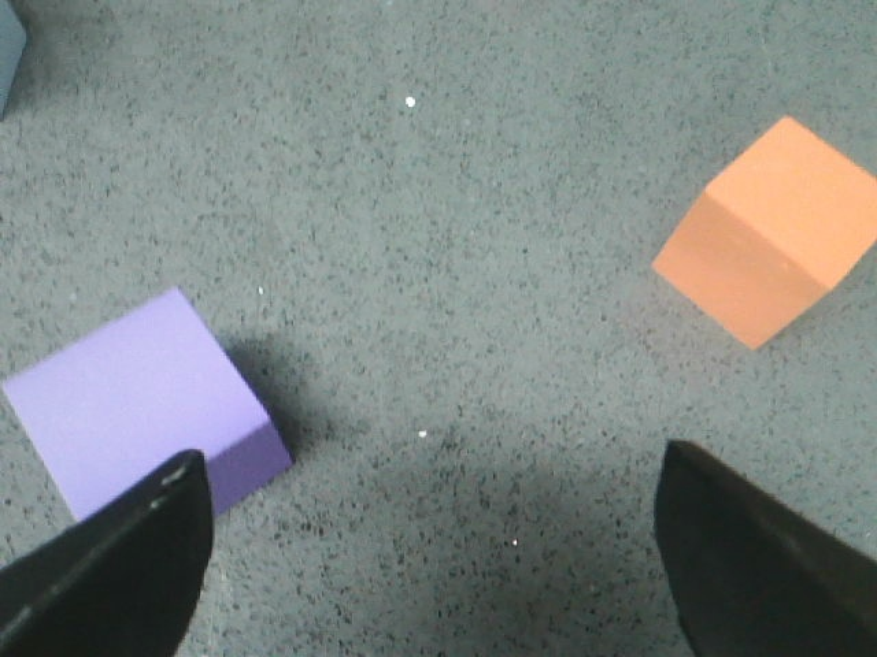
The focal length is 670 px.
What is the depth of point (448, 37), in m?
0.38
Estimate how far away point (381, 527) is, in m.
0.26
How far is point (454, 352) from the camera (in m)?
0.29
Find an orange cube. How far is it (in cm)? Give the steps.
Position in the image: (781, 226)
Opposite edges: (712, 179), (836, 283)
Span in the image = √((836 - 712)² + (283 - 179)²) = 162 px
Actual span ≈ 6.0 cm
Depth = focal length · actual span / span in the image = 670 · 6.0 / 162 = 24.8 cm
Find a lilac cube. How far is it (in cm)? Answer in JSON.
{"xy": [147, 389], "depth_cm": 21.7}
